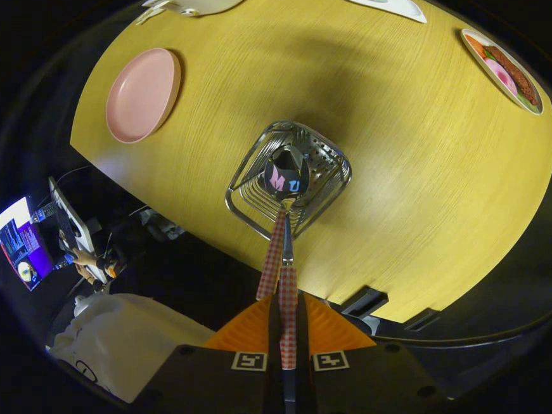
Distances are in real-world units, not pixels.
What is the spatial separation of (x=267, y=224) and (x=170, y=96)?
0.855 feet

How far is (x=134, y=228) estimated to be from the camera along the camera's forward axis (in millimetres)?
820

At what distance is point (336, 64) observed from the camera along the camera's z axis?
180 mm

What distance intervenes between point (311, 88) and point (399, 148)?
0.129 meters

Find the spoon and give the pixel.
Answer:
(286,170)

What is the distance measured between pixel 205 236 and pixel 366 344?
0.318 meters

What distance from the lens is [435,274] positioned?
243mm

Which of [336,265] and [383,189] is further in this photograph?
[336,265]

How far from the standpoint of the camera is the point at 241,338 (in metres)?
0.078

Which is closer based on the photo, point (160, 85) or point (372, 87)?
point (372, 87)

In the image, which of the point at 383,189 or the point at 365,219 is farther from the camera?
the point at 365,219

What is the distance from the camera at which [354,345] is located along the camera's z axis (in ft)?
0.215

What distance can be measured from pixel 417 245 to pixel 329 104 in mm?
241

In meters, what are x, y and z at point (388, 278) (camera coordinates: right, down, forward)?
(0.174, 0.127, 0.271)

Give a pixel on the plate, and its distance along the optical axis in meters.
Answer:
(142,94), 0.257 meters

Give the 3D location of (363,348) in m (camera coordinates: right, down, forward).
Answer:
(0.033, 0.064, 0.058)

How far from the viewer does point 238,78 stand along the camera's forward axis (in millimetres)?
220

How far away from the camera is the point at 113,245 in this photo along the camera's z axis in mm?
739

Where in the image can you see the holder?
[323, 183]

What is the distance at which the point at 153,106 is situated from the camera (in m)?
0.262
